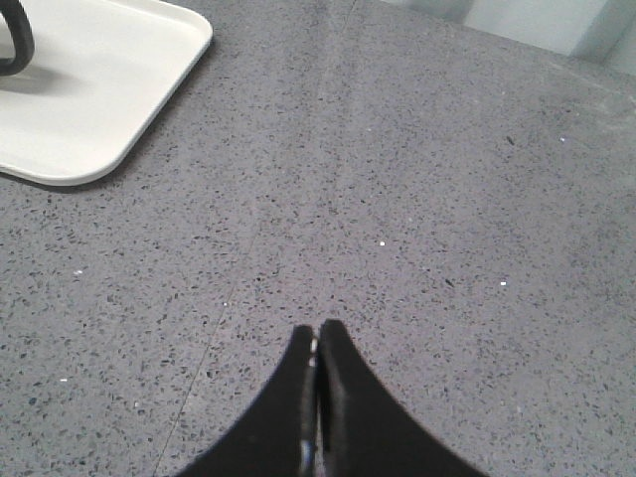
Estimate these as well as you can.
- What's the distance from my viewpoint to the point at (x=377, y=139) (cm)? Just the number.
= 38.0
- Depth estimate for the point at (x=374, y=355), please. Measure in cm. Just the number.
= 26.0
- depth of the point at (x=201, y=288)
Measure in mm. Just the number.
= 266
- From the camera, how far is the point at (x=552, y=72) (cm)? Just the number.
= 50.9
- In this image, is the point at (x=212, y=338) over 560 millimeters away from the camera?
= no
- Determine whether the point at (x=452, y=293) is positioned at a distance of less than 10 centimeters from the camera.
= no
